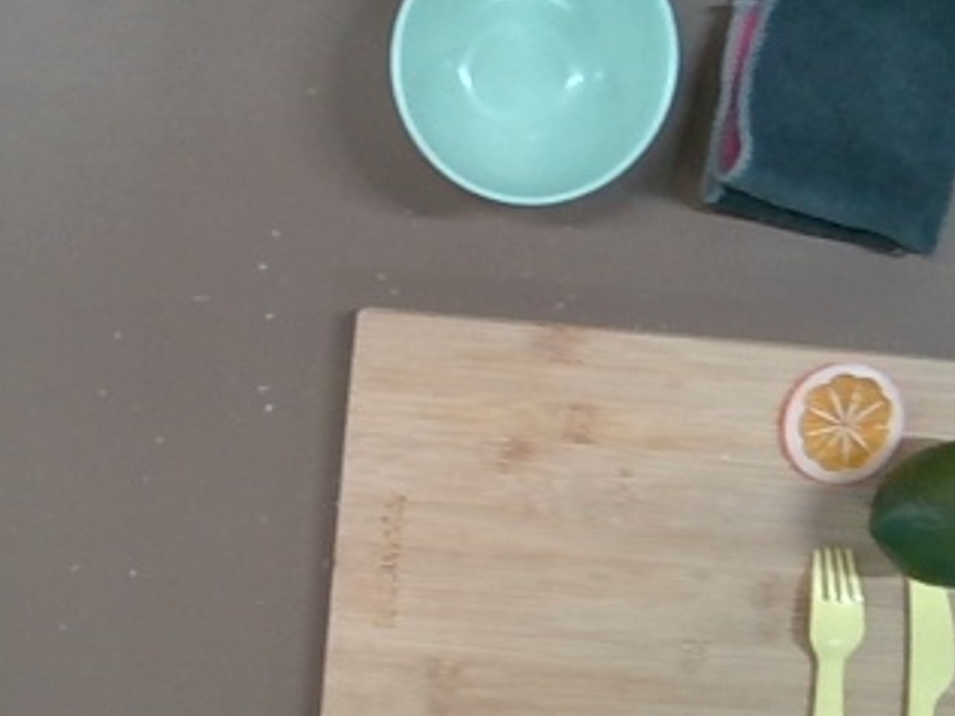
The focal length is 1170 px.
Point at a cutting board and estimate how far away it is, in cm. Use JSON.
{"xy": [578, 530], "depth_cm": 56.2}
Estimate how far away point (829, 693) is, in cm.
56.8
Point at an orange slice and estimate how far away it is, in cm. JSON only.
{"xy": [847, 409], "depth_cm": 54.6}
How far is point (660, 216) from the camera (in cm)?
55.2
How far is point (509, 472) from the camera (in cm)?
55.8
